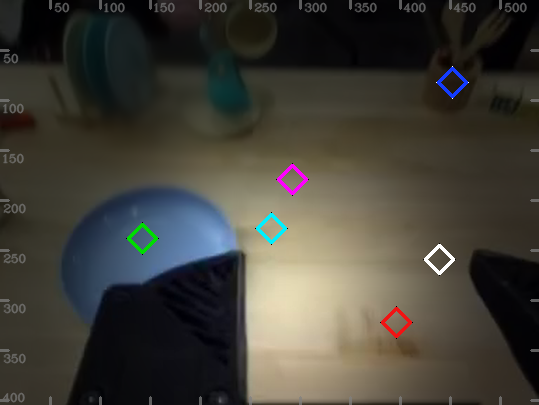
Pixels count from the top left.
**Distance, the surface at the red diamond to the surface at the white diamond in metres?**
0.088 meters

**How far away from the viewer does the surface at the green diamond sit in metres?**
0.542 meters

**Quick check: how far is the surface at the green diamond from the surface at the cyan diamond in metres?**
0.139 meters

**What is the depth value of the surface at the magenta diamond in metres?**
0.601 meters

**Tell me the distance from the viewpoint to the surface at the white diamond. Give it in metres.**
0.531 meters

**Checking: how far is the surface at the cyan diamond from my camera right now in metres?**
0.555 meters

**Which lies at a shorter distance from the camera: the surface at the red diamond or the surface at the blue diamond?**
the surface at the red diamond

